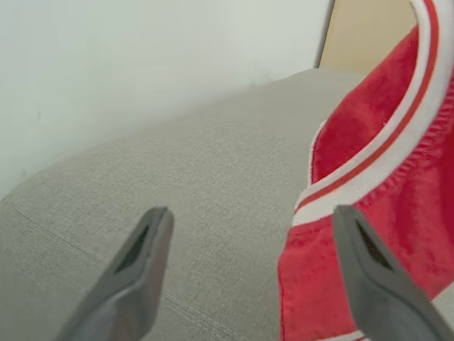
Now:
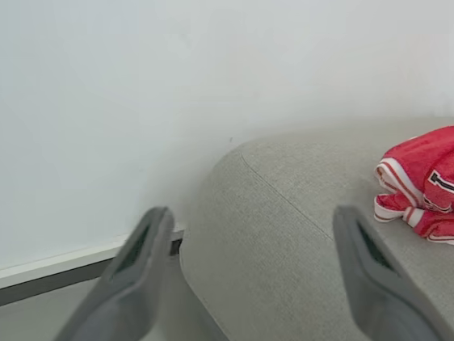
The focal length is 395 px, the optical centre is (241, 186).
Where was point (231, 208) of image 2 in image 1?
[13, 268]
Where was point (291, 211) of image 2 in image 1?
[74, 254]
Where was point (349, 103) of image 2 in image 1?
[157, 98]
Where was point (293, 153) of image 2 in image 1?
[72, 182]
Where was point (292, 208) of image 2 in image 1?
[74, 250]
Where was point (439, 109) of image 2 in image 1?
[258, 78]
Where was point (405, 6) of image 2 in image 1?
out of view
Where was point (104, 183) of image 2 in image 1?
out of view
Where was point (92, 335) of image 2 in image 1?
on the gripper
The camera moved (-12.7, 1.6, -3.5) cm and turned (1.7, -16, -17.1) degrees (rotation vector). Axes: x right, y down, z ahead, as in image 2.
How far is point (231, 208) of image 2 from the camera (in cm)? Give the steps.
Match in image 1: (13, 268)
Lens distortion: small
Corrected for the turn = (13, 268) rotated by (-1.7, 16, 17.1) degrees = (127, 222)
Disparity in x = 127 - 231 = -104 px
Pixels from centre = 127 - 241 = -114 px
Depth = (focal length * move right - pixels from centre * move ahead) / disparity = (395 * (-12.7) - (-114) * (-3.5)) / (-104) = (-5016.5 - 399) / (-104) = -5415.5 / (-104) = 52.1 cm
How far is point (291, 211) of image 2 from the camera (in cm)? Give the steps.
Match in image 1: (74, 254)
Lens distortion: small
Corrected for the turn = (74, 254) rotated by (-1.7, 16, 17.1) degrees = (178, 228)
Disparity in x = 178 - 291 = -113 px
Pixels from centre = 178 - 241 = -63 px
Depth = (focal length * move right - pixels from centre * move ahead) / disparity = (395 * (-12.7) - (-63) * (-3.5)) / (-113) = (-5016.5 - 220.5) / (-113) = -5237 / (-113) = 46.3 cm
